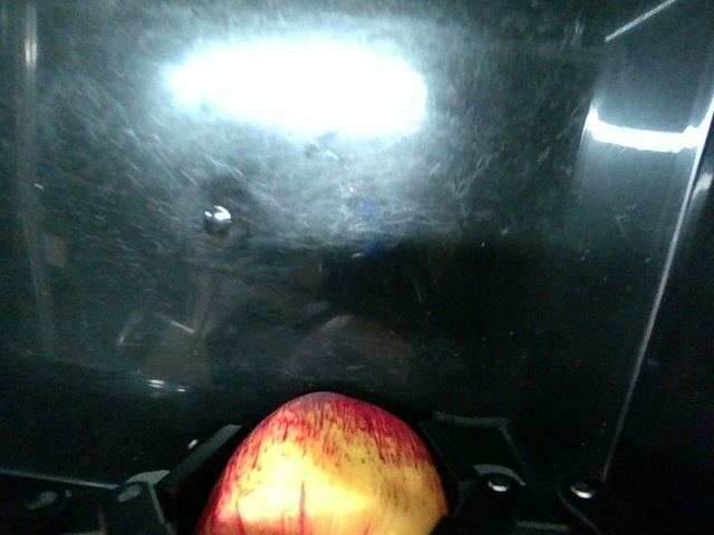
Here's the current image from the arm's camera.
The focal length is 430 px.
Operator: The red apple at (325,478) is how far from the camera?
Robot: It's 106 millimetres away.
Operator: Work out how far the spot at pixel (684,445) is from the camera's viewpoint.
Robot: Its depth is about 151 millimetres.
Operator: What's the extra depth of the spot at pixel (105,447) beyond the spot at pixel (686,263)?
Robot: Roughly 27 millimetres.
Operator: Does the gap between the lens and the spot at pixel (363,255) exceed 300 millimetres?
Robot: No.
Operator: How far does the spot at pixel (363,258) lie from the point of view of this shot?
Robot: That's 143 millimetres.
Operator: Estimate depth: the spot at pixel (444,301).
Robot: About 145 millimetres from the camera.
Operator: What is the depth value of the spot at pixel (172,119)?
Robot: Maybe 137 millimetres.
